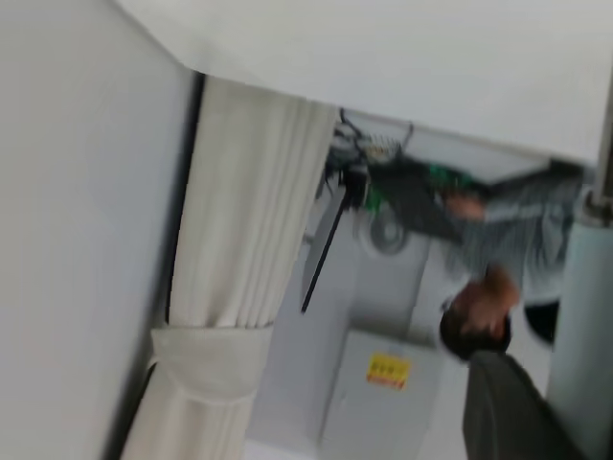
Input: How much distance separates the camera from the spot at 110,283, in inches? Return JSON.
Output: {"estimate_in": 26.7}
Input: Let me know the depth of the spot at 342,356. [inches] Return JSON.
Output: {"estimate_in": 136.0}
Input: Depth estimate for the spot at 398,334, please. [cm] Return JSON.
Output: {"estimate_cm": 342.5}
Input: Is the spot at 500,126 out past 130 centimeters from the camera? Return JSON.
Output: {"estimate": false}
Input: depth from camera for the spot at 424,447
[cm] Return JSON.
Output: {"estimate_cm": 342.4}
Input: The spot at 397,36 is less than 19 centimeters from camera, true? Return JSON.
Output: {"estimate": false}
